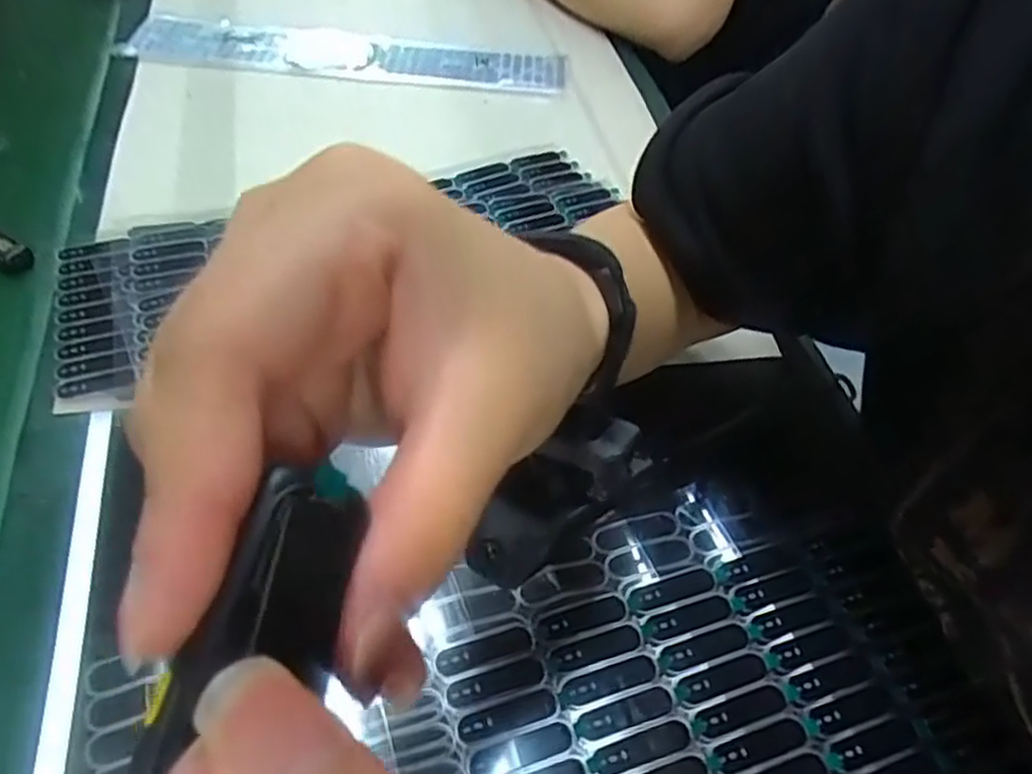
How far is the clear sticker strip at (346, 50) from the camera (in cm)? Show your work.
Edge pixels: (132, 36), (566, 76)
Physical size ≈ 32.8 cm
Apparent size = √((566 - 132)² + (76 - 36)²) = 436 px
Focal length ≈ 720 px
Distance from the camera = focal length × physical size / apparent size = 720 × 32.8 / 436 = 54.2 cm
